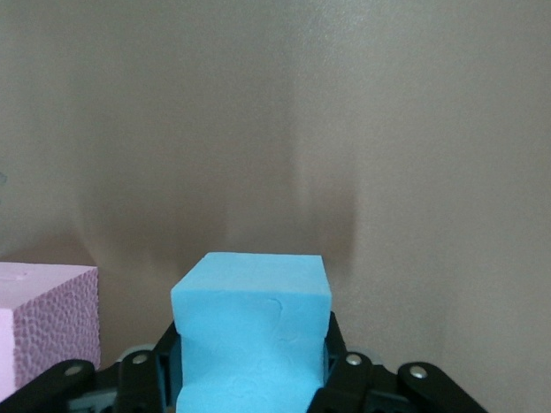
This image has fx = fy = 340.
* **the light blue cube near [253, 334] z distance from camera:** 127 millimetres
* **direct distance the surface at [424, 279]–the light blue cube near [253, 334]:** 103 millimetres
* **depth to the surface at [231, 127]:** 177 millimetres
* **the surface at [363, 95] observed depth:** 173 millimetres
